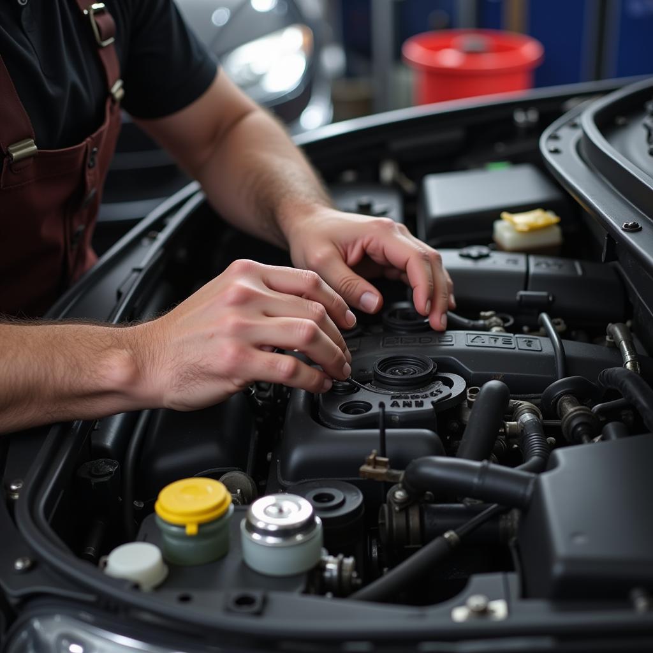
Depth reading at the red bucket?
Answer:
322.6 centimeters.
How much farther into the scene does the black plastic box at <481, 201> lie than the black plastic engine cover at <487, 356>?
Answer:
37.1 centimeters.
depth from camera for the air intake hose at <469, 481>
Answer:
104.4 centimeters.
